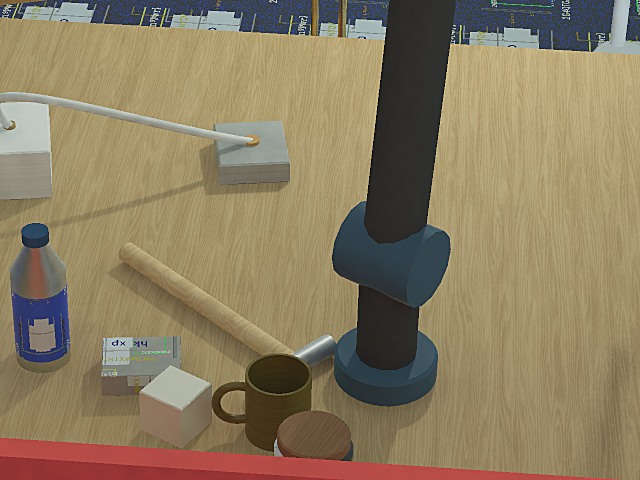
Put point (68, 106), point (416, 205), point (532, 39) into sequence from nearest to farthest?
point (416, 205)
point (68, 106)
point (532, 39)

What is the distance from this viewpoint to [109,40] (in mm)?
2972

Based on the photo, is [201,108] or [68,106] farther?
[201,108]

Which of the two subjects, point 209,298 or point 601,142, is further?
point 601,142

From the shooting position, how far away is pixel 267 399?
2.218 meters

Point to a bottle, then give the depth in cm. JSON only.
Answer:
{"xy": [39, 303], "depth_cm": 230.2}

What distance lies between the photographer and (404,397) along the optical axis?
2.318 metres

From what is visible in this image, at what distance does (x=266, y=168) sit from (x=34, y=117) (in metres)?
0.304

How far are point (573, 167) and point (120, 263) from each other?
0.621 meters

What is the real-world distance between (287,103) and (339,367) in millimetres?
613

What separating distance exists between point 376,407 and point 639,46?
167.8 centimetres

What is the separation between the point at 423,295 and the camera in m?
2.261

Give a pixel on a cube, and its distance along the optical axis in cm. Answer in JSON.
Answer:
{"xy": [175, 406], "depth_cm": 223.0}

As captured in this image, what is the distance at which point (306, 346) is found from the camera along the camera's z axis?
7.770 ft

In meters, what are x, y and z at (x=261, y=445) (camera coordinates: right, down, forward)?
(-0.064, 0.223, 2.259)

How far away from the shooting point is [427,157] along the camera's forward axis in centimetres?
218.3

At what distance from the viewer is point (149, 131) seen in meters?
2.778

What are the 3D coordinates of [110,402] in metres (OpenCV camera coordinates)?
(-0.234, 0.181, 2.320)

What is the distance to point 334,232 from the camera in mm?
2598
